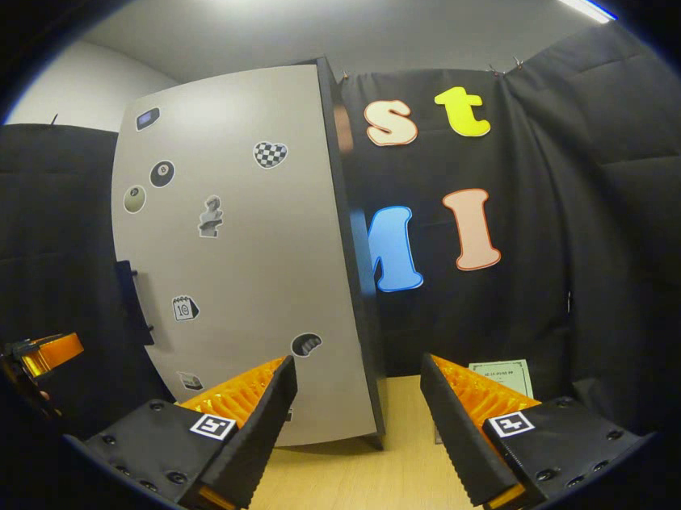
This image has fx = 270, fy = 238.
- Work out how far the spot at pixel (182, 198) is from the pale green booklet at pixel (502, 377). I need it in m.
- 0.760 m
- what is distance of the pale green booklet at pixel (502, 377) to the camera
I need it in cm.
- 46.7 cm
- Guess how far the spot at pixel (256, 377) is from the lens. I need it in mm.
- 115 mm
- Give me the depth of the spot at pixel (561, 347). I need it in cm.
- 56.9 cm
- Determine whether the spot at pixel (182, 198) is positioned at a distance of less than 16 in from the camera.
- Yes
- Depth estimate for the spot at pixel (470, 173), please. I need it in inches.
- 30.5 in
